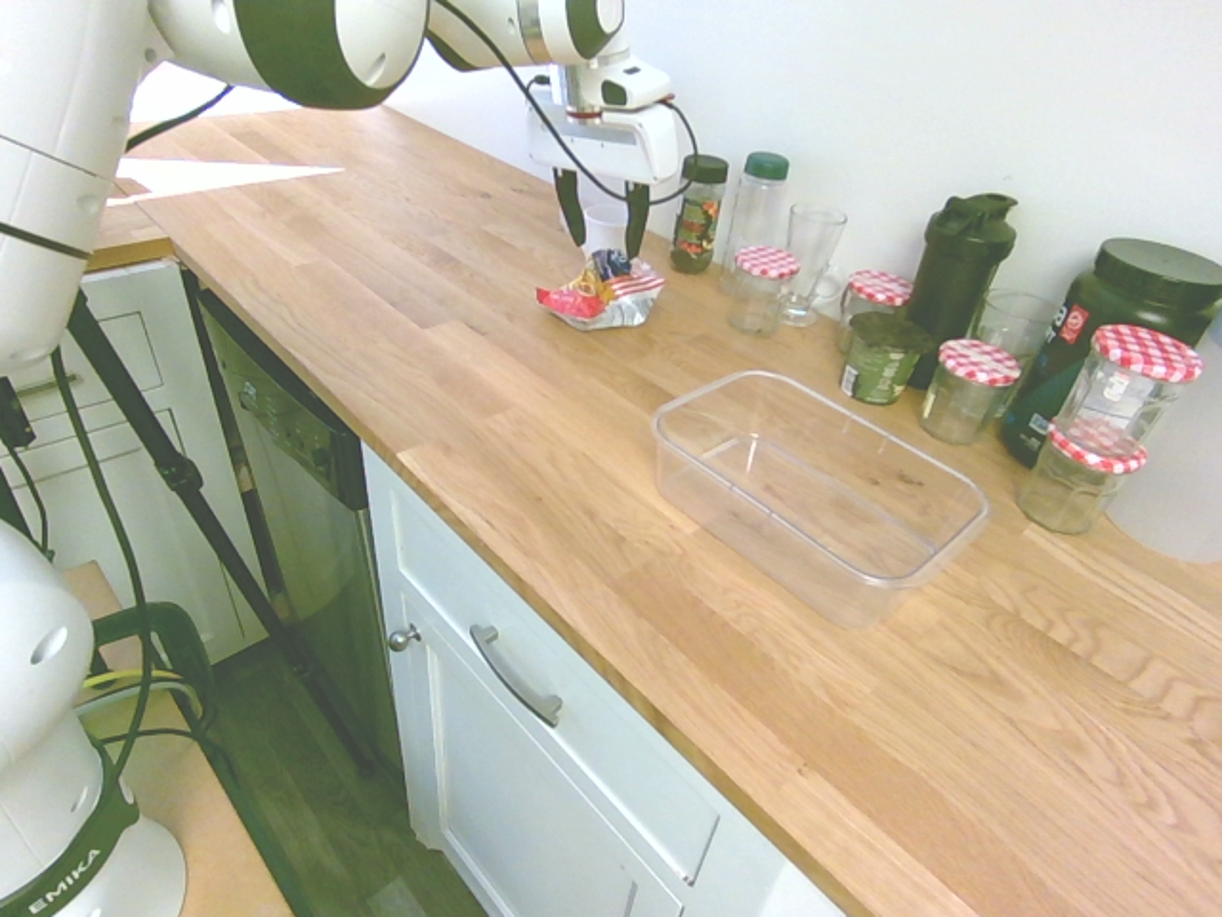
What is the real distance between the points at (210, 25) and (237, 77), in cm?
3.1
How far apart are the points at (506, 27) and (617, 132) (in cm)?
16.9
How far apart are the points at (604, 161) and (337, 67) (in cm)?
52.8
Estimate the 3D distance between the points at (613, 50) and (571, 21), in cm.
11.5
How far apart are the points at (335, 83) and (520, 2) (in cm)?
38.6
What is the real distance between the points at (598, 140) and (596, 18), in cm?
16.3
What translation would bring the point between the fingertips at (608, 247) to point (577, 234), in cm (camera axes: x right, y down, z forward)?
-3.8, -1.9, 0.9
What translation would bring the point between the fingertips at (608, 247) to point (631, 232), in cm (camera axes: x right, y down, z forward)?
2.7, -0.3, -5.3
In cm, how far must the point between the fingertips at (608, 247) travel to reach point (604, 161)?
11.5
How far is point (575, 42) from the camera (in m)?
0.662
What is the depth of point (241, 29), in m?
0.318
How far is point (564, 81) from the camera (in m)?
0.768
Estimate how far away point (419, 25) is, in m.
0.364
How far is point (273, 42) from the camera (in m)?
0.319
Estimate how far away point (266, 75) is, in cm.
33.8
